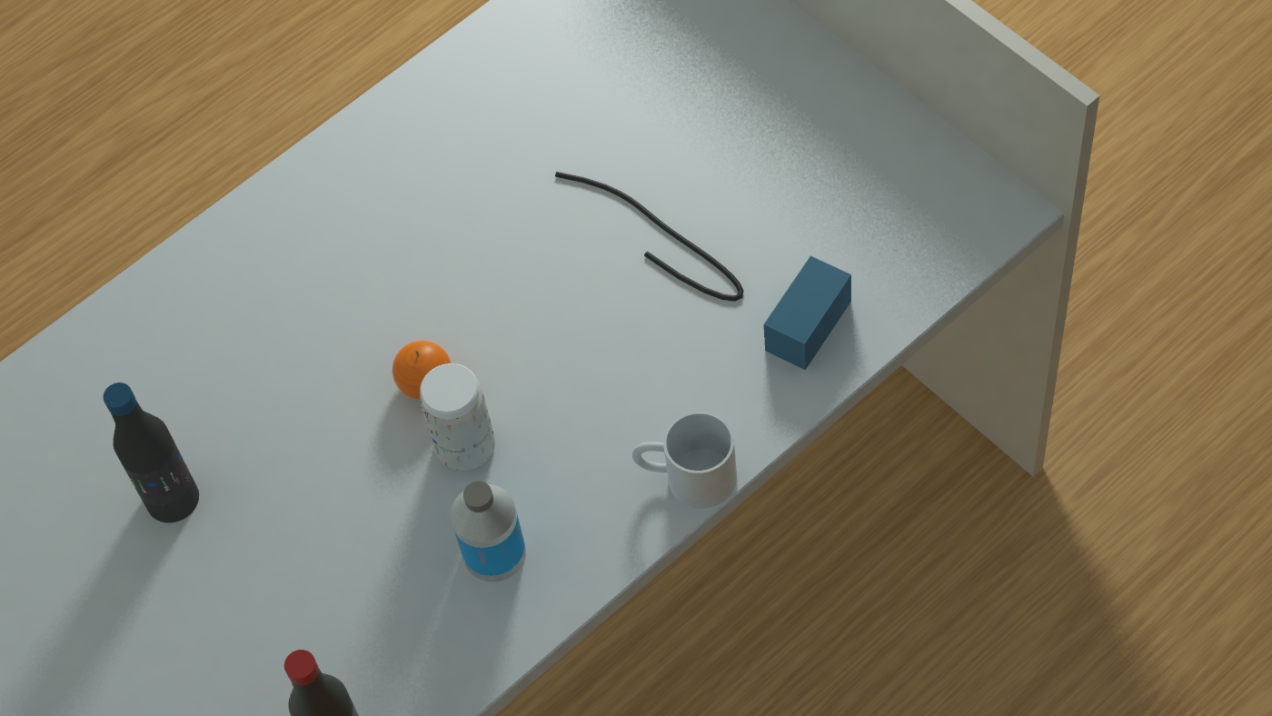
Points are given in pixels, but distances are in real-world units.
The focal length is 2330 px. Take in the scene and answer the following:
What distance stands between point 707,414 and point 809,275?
223 millimetres

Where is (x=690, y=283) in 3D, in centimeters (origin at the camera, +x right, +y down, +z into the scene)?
(6.3, -8.6, 268.4)

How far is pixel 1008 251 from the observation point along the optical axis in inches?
105.52

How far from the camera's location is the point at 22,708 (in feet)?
8.13

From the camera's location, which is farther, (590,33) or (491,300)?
(590,33)

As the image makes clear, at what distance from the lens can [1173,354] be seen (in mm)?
3322

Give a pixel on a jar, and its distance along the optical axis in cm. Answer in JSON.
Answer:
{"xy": [457, 417], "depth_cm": 248.6}

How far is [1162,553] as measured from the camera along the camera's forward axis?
10.379ft

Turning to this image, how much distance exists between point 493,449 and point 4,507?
55.3cm

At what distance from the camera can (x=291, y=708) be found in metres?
2.29

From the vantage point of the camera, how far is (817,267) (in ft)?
8.60

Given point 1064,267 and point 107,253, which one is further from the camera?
point 107,253

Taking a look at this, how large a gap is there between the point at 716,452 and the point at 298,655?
1.848 feet

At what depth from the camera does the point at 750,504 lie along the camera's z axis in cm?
325.0

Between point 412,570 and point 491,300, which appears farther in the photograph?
point 491,300

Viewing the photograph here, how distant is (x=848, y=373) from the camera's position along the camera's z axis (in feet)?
8.57

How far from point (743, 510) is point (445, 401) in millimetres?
858

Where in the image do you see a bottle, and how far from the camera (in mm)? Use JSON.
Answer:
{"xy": [488, 532], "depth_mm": 2427}

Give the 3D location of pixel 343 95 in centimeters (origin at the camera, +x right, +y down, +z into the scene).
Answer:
(-46.2, -41.4, 367.9)
